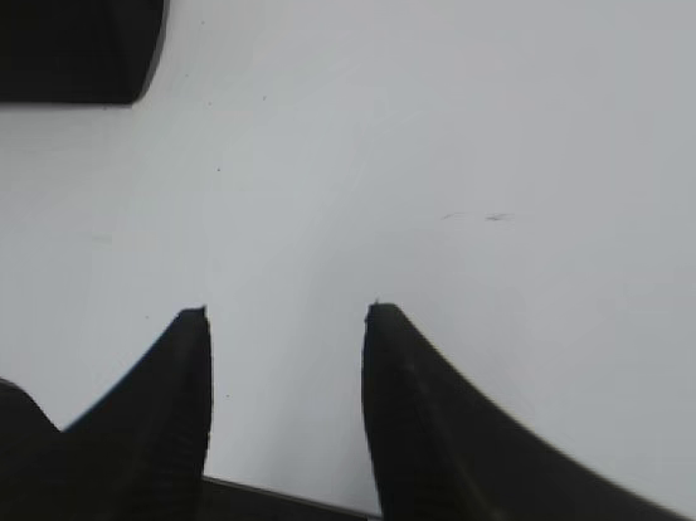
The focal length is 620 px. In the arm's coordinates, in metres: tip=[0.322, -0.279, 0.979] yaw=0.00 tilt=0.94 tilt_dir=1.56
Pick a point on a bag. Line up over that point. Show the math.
Bag: pixel (43, 27)
Where the gripper would land: (275, 486)
Offset right in the picture ≈ -0.137 m
Offset up in the picture ≈ 0.249 m
Picture right, in the arm's axes = (cos(yaw), sin(yaw)) = (cos(0.00), sin(0.00)) = (1.000, 0.000)
Picture up, in the arm's axes = (-sin(yaw), cos(yaw)) = (0.000, 1.000)
Move = offset right × picture right + offset up × picture up = -0.137 × (1.000, 0.000) + 0.249 × (0.000, 1.000) = (-0.137, 0.249) m
Target = tip + move = (0.322, -0.279) + (-0.137, 0.249) = (0.185, -0.030) m
Length of the move = √((-0.137)² + 0.249²) = 0.284 m
Already lined up (within 0.02 m)? 0.284 ≥ 0.02, so no
